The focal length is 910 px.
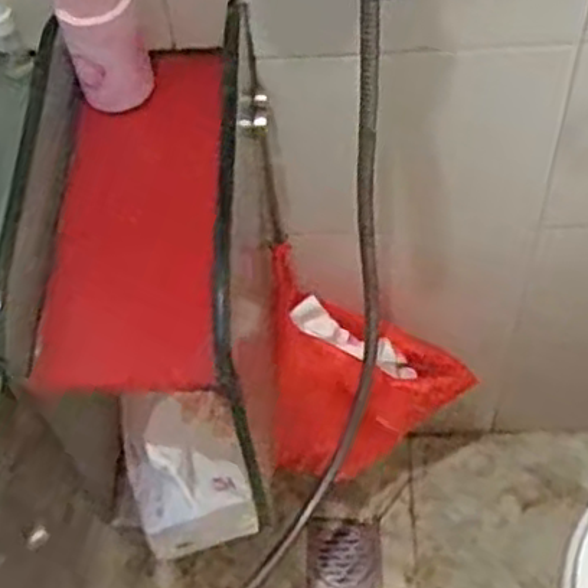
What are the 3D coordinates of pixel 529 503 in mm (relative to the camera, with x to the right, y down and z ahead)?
(322, 284, 1299)

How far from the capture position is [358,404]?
37.94 inches

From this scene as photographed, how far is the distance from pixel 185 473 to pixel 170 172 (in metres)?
0.424

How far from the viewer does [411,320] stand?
43.31 inches

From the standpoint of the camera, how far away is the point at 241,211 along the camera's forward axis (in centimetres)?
77.8

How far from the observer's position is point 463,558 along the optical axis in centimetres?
125.9

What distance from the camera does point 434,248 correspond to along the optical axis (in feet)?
3.170

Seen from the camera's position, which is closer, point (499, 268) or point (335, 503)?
point (499, 268)

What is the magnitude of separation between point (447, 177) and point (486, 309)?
273 millimetres

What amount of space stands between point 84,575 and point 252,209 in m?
0.635

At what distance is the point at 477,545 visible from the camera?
126.9cm

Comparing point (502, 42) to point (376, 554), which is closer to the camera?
point (502, 42)

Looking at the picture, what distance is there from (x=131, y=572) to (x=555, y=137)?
79.1 centimetres

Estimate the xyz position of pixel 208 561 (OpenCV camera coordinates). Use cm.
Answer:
(-11.7, 35.7, 126.3)

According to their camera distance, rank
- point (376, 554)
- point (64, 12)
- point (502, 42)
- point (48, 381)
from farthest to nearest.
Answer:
point (376, 554), point (48, 381), point (502, 42), point (64, 12)

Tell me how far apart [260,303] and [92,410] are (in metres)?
0.412

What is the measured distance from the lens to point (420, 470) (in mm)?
1323

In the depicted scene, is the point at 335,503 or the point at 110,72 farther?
the point at 335,503

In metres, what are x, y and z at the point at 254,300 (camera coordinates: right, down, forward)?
(-0.037, 0.005, 0.837)

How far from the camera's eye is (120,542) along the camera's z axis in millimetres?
1224

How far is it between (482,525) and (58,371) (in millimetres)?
604

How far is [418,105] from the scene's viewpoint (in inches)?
30.45

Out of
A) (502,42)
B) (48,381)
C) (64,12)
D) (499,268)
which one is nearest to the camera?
(64,12)
